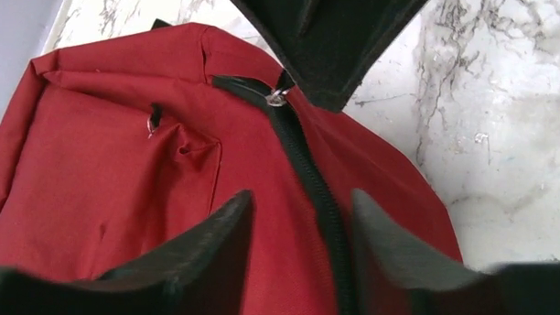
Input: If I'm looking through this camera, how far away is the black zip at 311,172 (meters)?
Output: 0.146
